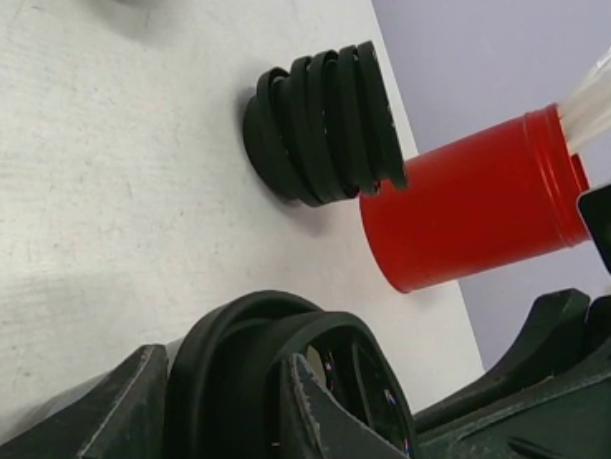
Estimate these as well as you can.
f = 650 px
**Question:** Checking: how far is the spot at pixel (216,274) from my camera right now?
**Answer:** 325 mm.

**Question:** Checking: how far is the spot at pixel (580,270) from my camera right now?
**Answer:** 720 mm.

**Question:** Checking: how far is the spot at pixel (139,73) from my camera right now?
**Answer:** 323 mm.

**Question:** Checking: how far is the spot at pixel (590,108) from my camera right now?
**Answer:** 488 mm.

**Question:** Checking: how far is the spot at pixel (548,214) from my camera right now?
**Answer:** 476 mm.

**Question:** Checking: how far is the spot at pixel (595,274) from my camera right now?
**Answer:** 713 mm.

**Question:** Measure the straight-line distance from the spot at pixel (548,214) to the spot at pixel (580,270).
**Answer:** roughly 277 mm

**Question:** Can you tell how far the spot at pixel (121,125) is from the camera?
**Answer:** It's about 297 mm away.

